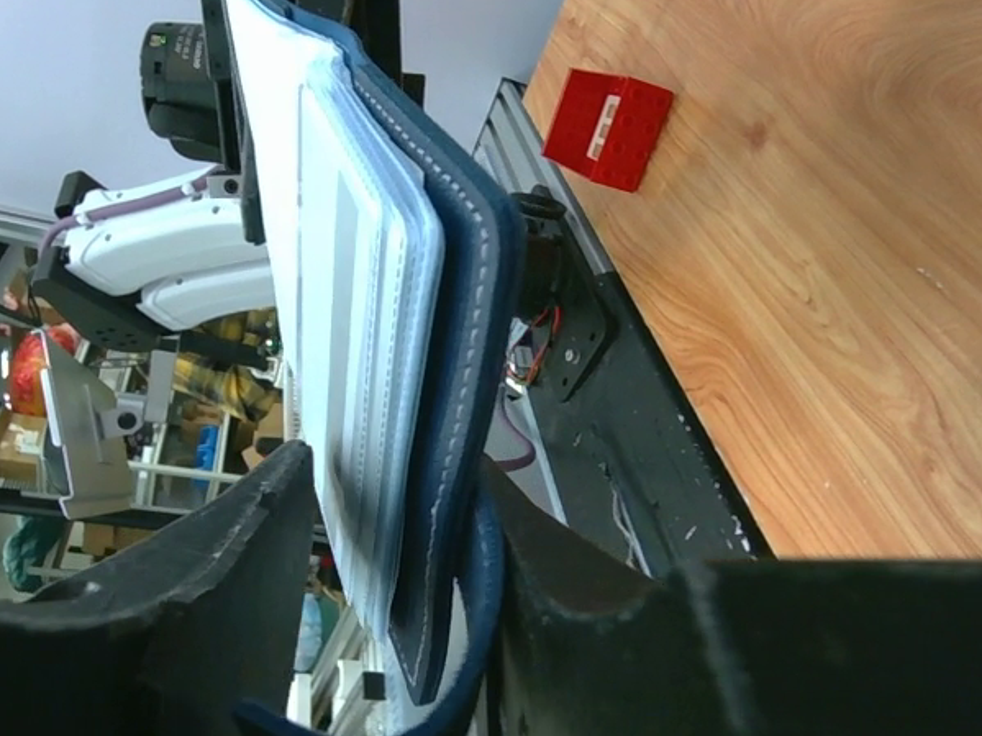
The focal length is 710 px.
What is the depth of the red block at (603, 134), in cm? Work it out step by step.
Actual size: about 6.4 cm
Edges: (587, 179), (625, 76)
Size in pixels = sqrt((625 - 587)^2 + (179 - 76)^2) = 110 px
Distance = focal length * actual size / size in pixels = 710 * 6.4 / 110 = 41.3 cm
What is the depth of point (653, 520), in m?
0.374
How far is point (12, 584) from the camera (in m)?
4.449
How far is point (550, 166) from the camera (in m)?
0.587
